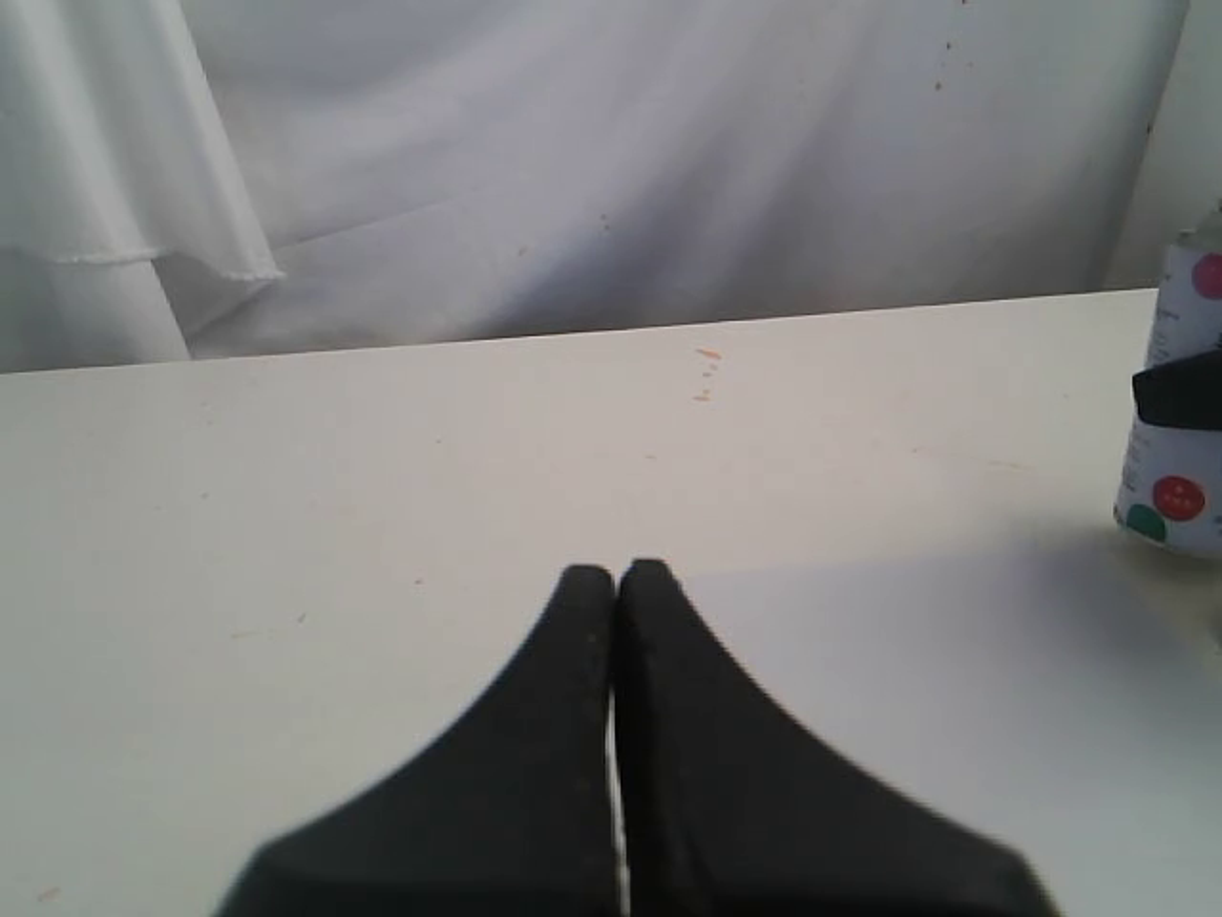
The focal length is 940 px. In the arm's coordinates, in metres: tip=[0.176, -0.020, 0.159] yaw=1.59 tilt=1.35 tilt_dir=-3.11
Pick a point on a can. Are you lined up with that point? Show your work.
Can: pixel (1169, 501)
Spot straight below the gripper: below the image
Offset right in the image ≈ 0.215 m
Offset up in the image ≈ 0.216 m
Image right, in the arm's axes = (cos(yaw), sin(yaw)) = (cos(1.59), sin(1.59)) = (-0.019, 1.000)
Image up, in the arm's axes = (-sin(yaw), cos(yaw)) = (-1.000, -0.019)
Move = offset right × image right + offset up × image up = 0.215 × (-0.019, 1.000) + 0.216 × (-1.000, -0.019) = (-0.220, 0.211) m
Goal = tip + move = (0.176, -0.020) + (-0.220, 0.211) = (-0.044, 0.191) m
Distance to move = √((-0.220)² + 0.211²) = 0.305 m
Lined up (within 0.02 m)? 0.305 ≥ 0.02, so no
